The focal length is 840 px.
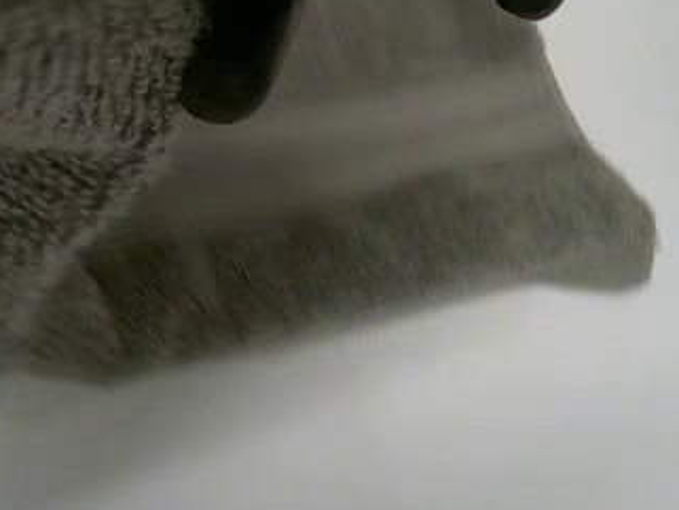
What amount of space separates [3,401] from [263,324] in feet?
0.266

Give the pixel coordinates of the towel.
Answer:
(28, 111)

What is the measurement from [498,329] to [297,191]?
8.6 cm

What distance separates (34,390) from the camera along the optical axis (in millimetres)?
221

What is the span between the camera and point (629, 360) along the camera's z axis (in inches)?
13.00

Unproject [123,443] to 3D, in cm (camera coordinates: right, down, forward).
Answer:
(-5.9, 5.2, 22.6)

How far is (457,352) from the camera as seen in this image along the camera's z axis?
11.51 inches

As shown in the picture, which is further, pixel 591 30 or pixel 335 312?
pixel 591 30

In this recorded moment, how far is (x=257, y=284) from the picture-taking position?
0.263 metres

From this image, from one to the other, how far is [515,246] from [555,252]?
1.9 centimetres

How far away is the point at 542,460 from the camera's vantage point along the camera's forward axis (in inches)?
11.53

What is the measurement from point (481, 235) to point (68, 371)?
16.1 centimetres

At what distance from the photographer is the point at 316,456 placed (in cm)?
25.2

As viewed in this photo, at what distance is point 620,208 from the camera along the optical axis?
0.365m

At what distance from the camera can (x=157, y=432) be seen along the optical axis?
232 mm

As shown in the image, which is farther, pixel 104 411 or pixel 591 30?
pixel 591 30

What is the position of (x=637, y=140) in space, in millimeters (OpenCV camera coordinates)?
(132, -52, 394)

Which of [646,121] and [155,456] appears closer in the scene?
[155,456]
